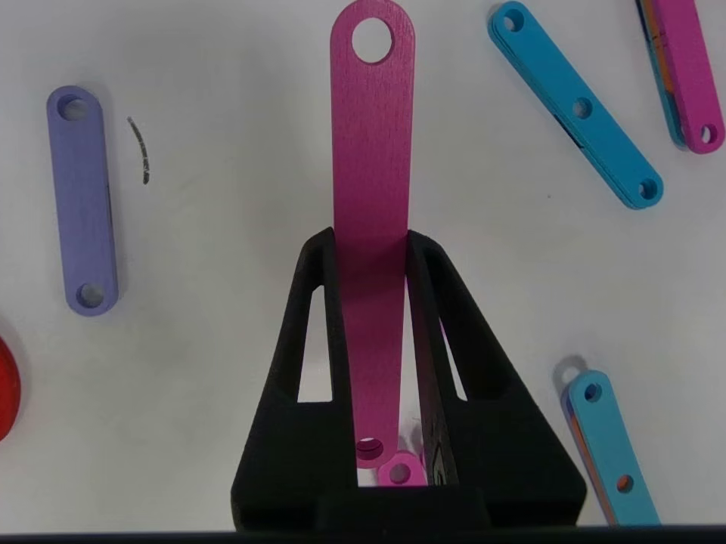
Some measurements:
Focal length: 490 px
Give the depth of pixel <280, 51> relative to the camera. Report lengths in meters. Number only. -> 0.203
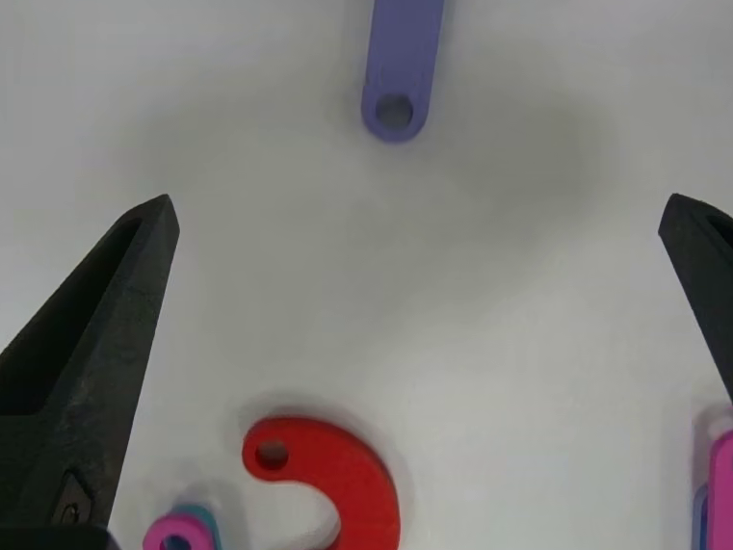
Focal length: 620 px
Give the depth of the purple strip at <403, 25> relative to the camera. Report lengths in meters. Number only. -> 0.159
